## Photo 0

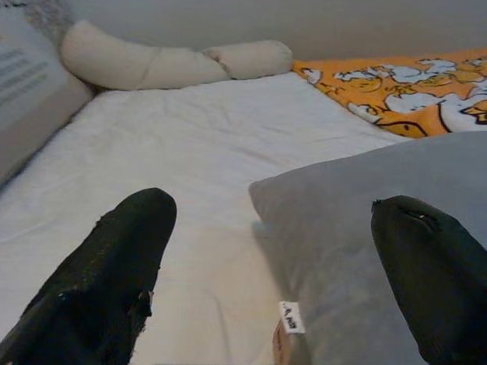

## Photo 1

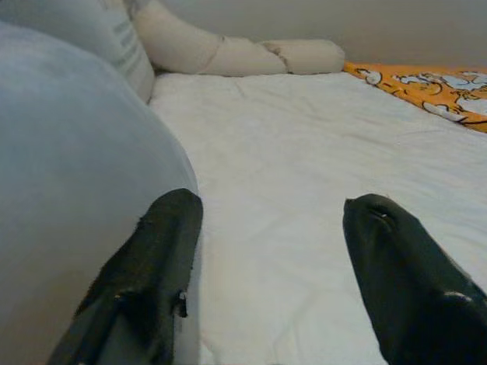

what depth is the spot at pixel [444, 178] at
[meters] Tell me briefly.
Maybe 0.529 m.
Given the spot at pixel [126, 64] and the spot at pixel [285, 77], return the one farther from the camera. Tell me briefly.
The spot at pixel [285, 77] is the more distant one.
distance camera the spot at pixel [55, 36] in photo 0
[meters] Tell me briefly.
0.932 m.
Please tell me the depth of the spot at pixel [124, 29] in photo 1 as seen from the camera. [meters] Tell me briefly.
Looks like 0.588 m.
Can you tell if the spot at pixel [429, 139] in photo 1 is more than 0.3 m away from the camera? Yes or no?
yes
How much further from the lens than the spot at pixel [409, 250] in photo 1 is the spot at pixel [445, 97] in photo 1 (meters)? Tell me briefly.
The spot at pixel [445, 97] in photo 1 sits 0.816 m further back.
